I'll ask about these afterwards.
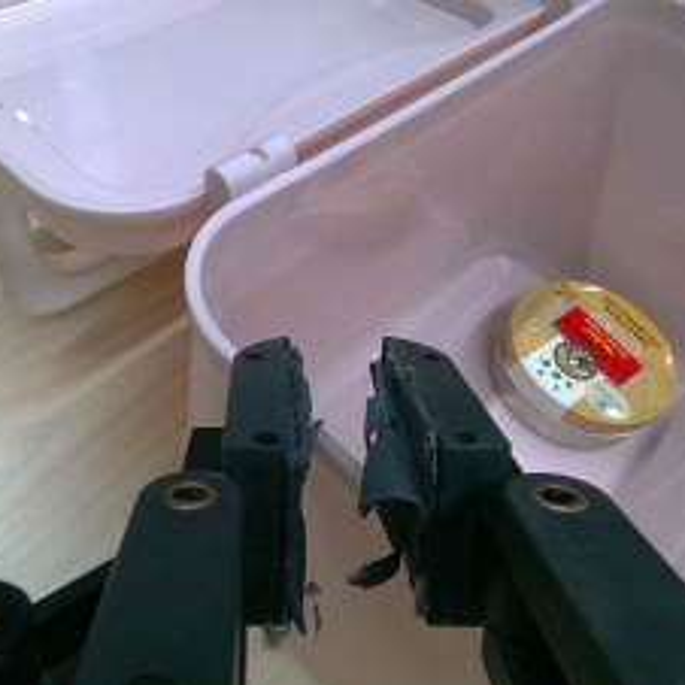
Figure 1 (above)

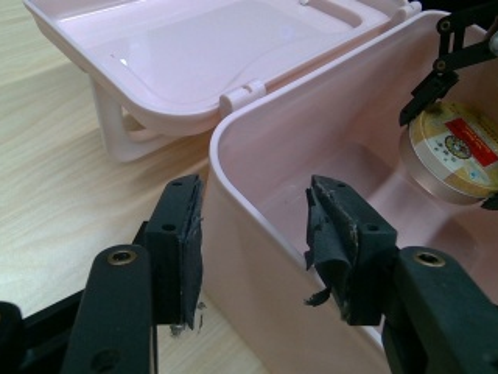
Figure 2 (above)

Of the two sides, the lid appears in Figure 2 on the right.
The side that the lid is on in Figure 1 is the left.
